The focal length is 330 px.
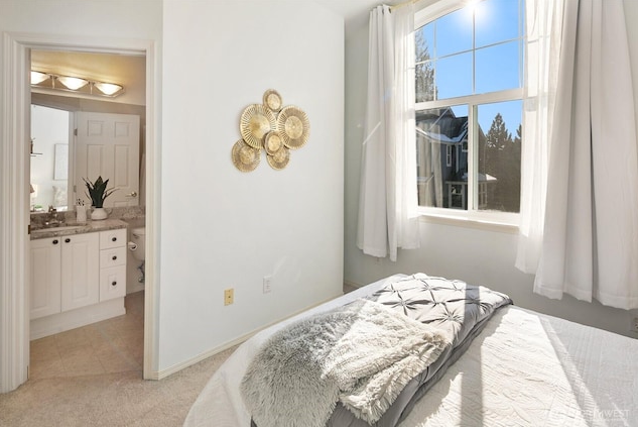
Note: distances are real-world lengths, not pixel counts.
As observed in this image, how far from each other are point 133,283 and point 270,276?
180cm

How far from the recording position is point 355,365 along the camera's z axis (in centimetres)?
100

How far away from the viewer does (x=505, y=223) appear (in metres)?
2.43

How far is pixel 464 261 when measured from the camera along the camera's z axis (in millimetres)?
2633

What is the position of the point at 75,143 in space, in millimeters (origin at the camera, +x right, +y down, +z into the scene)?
(-2230, -636, 3050)

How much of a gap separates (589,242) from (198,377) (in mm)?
2414

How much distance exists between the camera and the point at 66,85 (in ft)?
9.88

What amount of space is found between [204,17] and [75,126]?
1.87 m

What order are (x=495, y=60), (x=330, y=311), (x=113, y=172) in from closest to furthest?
(x=330, y=311) < (x=495, y=60) < (x=113, y=172)

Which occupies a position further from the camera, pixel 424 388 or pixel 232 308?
pixel 232 308

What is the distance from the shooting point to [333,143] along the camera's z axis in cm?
305

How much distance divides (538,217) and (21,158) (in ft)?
9.99

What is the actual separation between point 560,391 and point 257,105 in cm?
223

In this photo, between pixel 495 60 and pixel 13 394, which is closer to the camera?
pixel 13 394

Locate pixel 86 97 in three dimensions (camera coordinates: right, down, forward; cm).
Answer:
(-218, -109, 313)

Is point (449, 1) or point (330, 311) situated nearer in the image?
point (330, 311)

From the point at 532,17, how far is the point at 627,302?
1.79 meters

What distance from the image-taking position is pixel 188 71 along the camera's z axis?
2.00 meters

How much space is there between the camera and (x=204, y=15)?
2052 mm

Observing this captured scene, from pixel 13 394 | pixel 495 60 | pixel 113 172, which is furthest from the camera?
pixel 113 172

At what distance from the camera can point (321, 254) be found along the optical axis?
9.89 feet

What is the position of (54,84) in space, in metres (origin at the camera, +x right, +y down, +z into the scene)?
(-2.36, -1.15, 2.98)

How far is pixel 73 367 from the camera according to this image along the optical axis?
6.92 feet
